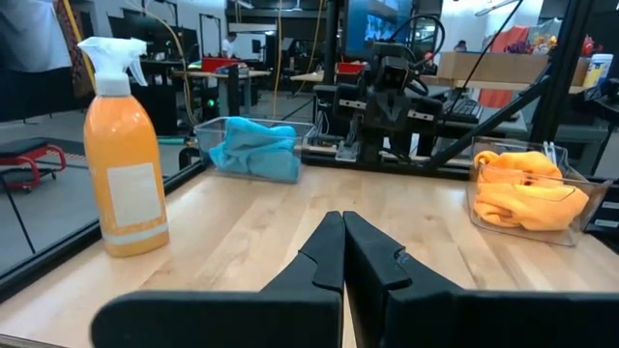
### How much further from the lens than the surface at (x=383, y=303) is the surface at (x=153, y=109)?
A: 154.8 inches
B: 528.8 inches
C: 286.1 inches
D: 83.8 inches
A

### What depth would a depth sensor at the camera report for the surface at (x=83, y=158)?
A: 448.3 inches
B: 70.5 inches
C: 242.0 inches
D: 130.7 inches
D

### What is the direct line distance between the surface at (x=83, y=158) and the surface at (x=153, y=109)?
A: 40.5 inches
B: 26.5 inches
A

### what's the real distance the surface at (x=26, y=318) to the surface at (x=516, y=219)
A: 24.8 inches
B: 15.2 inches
A

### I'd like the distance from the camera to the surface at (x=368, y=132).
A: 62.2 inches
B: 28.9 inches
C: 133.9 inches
B

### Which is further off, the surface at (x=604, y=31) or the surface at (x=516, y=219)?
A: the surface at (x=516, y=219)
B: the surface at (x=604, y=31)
B

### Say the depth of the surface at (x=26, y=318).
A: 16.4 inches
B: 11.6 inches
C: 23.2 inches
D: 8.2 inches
B

